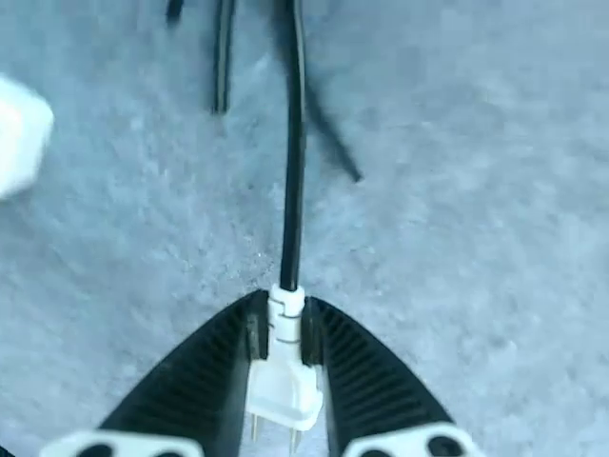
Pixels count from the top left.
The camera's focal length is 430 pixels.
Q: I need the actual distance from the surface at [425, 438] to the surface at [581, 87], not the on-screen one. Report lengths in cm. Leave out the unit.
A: 12.1
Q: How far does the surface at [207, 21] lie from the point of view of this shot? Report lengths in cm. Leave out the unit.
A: 12.6
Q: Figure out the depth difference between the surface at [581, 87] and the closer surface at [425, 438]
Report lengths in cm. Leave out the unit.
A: 6.0
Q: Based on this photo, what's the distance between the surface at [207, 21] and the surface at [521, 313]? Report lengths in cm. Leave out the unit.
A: 15.5
